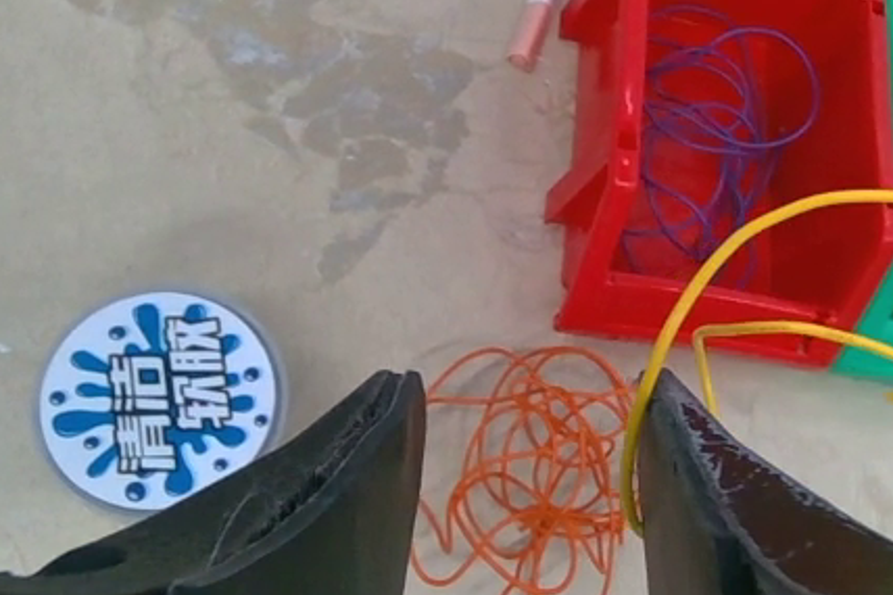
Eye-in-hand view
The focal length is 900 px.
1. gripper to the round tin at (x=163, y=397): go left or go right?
Left, as far as I can tell.
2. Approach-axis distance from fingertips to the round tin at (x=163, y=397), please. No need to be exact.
5 cm or so.
